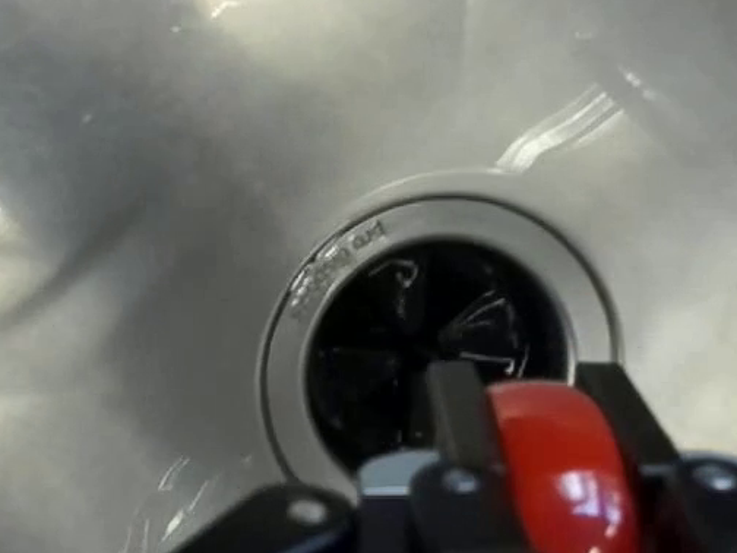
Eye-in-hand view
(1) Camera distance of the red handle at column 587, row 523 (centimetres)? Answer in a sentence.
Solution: From the viewpoint of this photo, the red handle at column 587, row 523 is 13.0 cm away.
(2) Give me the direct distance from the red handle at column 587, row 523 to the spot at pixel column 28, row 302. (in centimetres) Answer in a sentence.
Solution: Going straight from the red handle at column 587, row 523 to the spot at pixel column 28, row 302 covers 21.9 cm.
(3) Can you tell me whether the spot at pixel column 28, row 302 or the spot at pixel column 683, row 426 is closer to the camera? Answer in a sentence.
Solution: Between the spot at pixel column 28, row 302 and the spot at pixel column 683, row 426, the one that comes first in depth is the spot at pixel column 28, row 302.
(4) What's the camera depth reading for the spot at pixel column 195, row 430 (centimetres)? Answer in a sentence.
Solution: The spot at pixel column 195, row 430 appears at a camera distance of 32.8 cm.
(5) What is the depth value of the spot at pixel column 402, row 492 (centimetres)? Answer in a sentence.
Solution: The spot at pixel column 402, row 492 appears at a camera distance of 13.0 cm.
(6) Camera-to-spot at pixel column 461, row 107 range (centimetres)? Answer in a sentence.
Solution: From where the picture was taken, the spot at pixel column 461, row 107 is about 32.8 cm away.
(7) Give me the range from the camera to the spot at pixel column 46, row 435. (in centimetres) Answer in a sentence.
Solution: Looking through the camera, the spot at pixel column 46, row 435 is about 31.8 cm away.
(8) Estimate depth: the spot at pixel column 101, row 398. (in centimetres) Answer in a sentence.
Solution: In camera coordinates, the spot at pixel column 101, row 398 has a depth of 31.9 cm.
